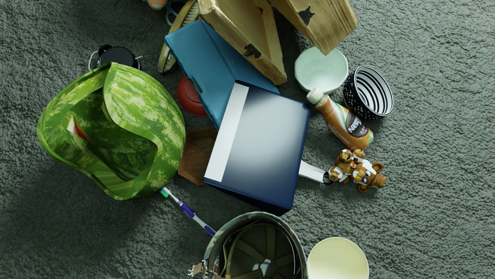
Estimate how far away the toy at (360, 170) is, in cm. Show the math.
Edge pixels: (335, 161), (385, 180)
Actual size across the view ≈ 11.4 cm
Size in pixels = √((385 − 335)² + (180 − 161)²) = 53 px
Focal length ≈ 350 px
Depth = focal length × actual size / size in pixels = 350 × 11.4 / 53 = 75.3 cm
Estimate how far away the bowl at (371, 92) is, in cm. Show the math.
Edge pixels: (368, 65), (368, 120)
Actual size across the view ≈ 11.9 cm
Size in pixels = 120 − 65 = 55 px
Depth = focal length × actual size / size in pixels = 350 × 11.9 / 55 = 75.7 cm
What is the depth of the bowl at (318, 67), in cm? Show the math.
Edge pixels: (294, 70), (348, 70)
Actual size across the view ≈ 12.3 cm
Size in pixels = 348 − 294 = 54 px
Depth = focal length × actual size / size in pixels = 350 × 12.3 / 54 = 79.7 cm
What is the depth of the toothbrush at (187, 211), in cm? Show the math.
Edge pixels: (162, 189), (215, 234)
Actual size across the view ≈ 15.0 cm
Size in pixels = √((215 − 162)² + (234 − 189)²) = 70 px
Depth = focal length × actual size / size in pixels = 350 × 15.0 / 70 = 75.0 cm
